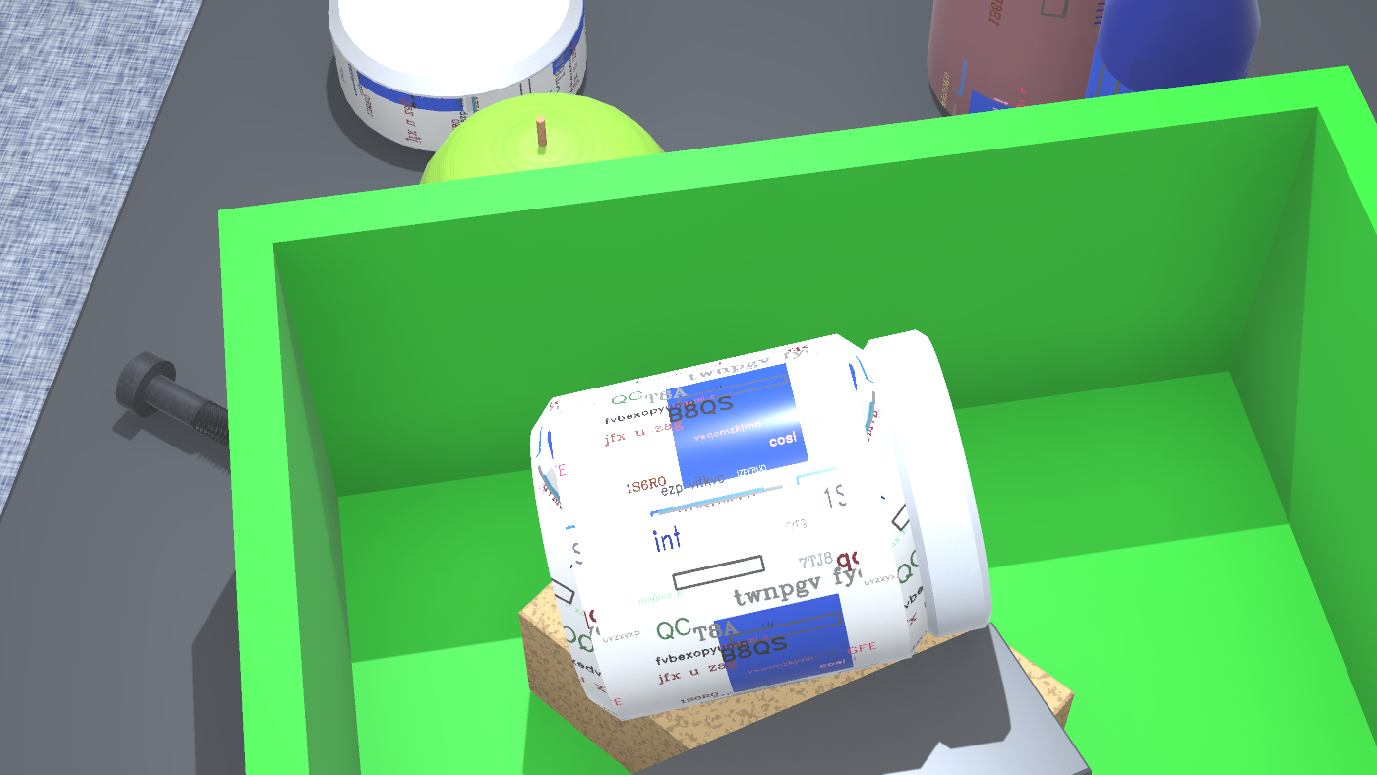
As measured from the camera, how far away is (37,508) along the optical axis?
634 millimetres

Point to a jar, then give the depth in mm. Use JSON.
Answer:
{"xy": [757, 521], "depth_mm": 462}

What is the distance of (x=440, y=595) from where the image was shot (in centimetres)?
61.2

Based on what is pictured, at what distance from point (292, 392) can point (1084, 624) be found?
0.232 meters

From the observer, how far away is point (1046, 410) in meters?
0.649

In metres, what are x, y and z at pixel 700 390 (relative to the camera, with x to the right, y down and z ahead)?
(0.003, 0.001, 0.480)

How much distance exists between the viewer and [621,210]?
0.550 meters

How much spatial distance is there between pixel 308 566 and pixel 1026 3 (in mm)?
291

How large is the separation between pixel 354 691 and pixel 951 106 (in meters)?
0.280

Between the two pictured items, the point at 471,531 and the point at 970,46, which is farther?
the point at 970,46

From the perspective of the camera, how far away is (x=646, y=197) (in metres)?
0.547

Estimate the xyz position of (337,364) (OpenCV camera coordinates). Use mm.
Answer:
(-95, -6, 582)

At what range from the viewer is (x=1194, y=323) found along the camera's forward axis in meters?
0.633

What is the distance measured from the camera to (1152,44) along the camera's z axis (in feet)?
1.978

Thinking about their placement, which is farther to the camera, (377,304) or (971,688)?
(377,304)

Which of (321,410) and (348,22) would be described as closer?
(321,410)

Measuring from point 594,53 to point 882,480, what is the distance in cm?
32.0

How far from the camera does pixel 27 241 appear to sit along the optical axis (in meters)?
1.702
